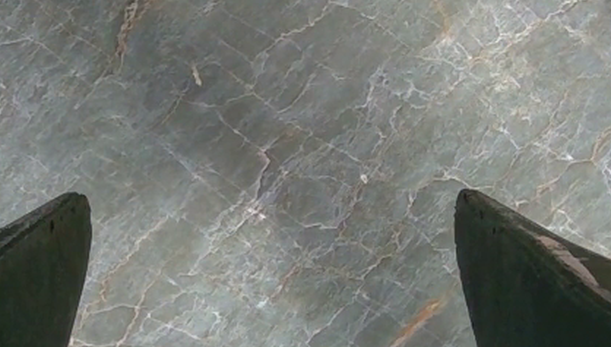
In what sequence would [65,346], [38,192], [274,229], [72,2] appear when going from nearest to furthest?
[65,346]
[72,2]
[38,192]
[274,229]

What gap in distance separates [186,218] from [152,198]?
14 millimetres

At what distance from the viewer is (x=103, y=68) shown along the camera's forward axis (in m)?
0.205

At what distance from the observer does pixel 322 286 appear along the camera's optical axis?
0.249m

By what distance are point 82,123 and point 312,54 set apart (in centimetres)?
8.2

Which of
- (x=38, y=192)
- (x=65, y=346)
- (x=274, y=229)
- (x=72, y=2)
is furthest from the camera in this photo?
(x=274, y=229)

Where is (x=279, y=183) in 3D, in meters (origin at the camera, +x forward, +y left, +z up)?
(0.231, 0.010, -0.003)

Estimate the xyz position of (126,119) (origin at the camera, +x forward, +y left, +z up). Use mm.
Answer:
(213, 62, 19)

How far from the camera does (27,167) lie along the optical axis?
213 mm

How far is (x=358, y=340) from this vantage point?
261 mm

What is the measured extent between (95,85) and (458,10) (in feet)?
0.417

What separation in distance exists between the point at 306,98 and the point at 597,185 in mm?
123

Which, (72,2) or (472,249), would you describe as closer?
(472,249)

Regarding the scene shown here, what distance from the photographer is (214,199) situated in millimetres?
229

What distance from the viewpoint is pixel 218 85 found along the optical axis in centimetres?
21.4

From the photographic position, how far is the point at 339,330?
0.847 feet

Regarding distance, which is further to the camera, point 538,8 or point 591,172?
point 591,172

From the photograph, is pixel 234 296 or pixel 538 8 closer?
pixel 538 8

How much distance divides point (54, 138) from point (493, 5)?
0.159 metres

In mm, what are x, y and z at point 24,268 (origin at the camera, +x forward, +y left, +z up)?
(108, 49, -16)

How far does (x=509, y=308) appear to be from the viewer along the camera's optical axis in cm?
11.7

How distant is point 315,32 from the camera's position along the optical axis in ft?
0.701
